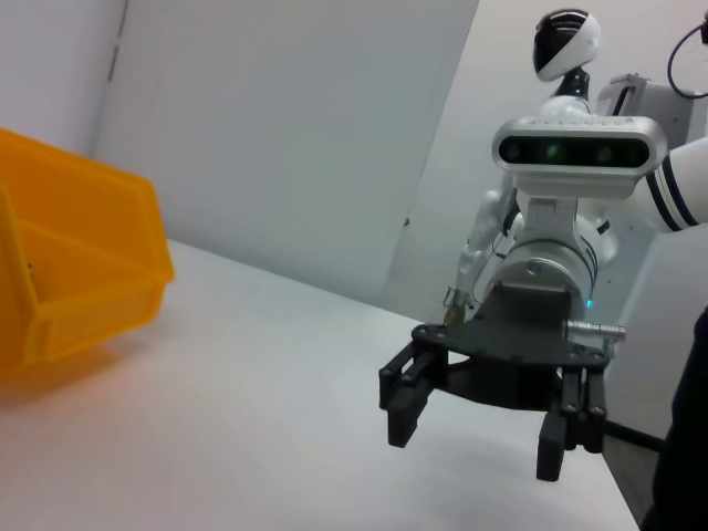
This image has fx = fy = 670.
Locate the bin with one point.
68,276
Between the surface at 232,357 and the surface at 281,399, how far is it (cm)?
Around 6.7 cm.
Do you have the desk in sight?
yep
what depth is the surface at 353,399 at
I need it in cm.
51.8 cm.
